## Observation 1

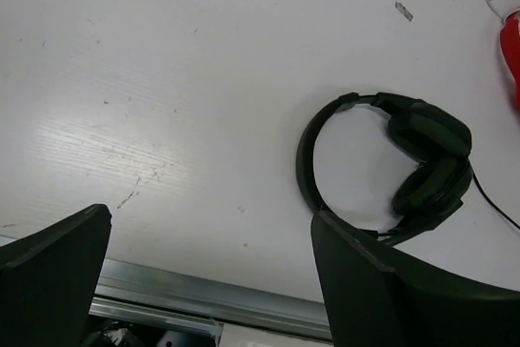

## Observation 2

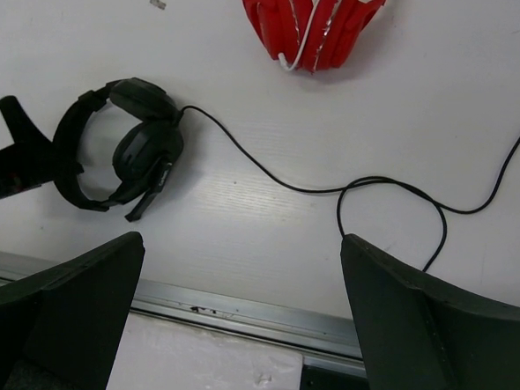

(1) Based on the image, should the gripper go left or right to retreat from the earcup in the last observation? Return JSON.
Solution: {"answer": "right"}
